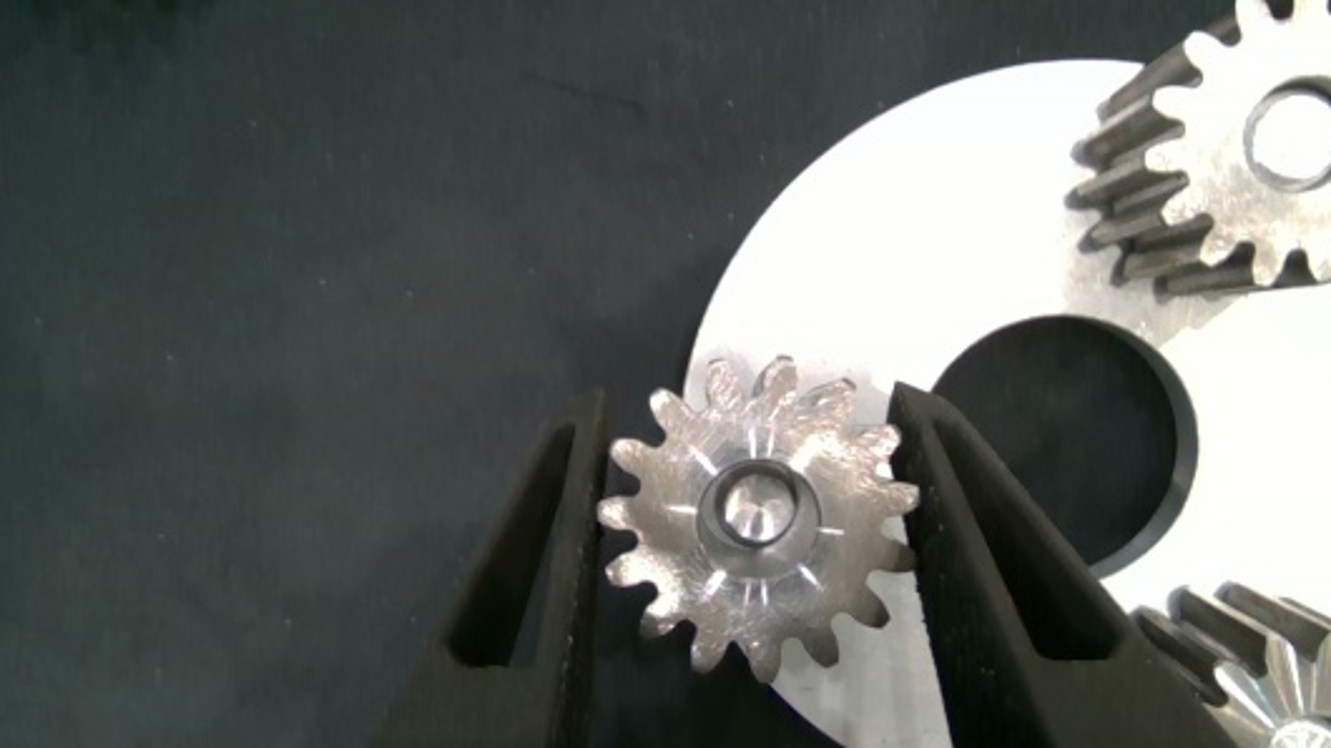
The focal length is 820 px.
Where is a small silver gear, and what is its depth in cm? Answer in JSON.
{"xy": [767, 500], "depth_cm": 10.4}
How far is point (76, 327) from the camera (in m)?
0.177
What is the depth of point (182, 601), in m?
0.184
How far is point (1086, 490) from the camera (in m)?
0.153
